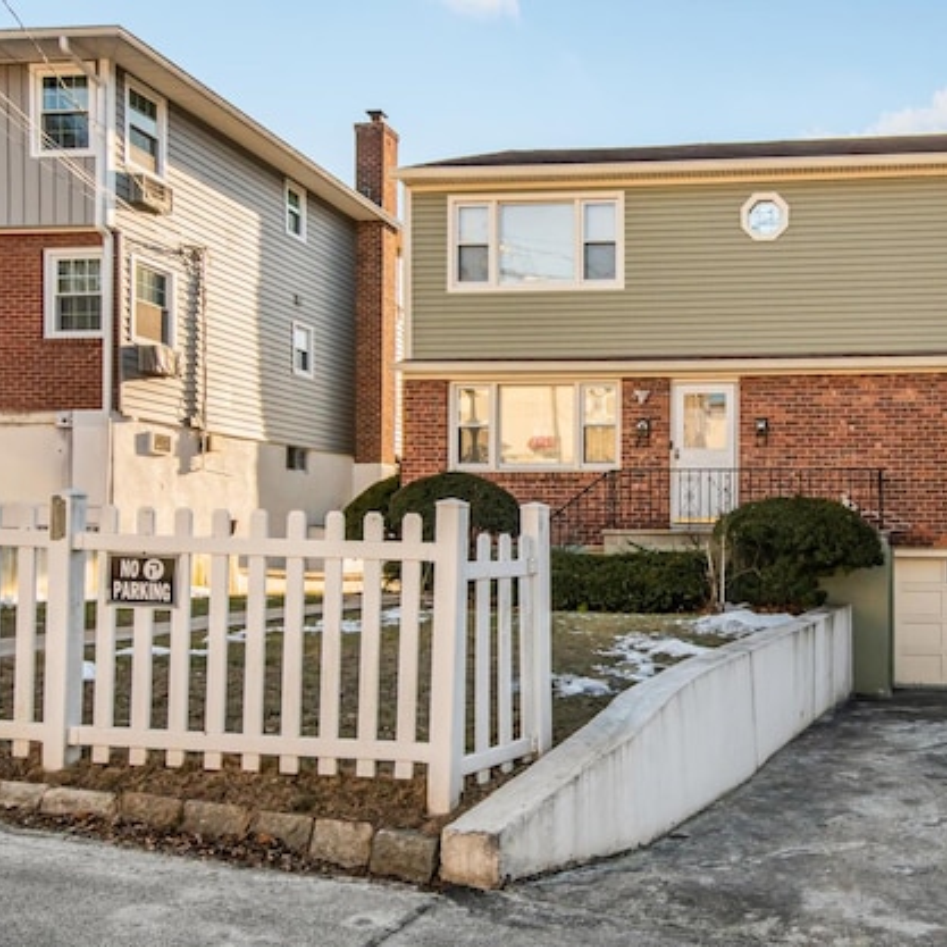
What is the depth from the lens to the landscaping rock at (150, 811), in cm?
523.0
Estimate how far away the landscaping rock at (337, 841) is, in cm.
493.0
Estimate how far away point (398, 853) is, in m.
4.824
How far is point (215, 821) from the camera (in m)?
5.145
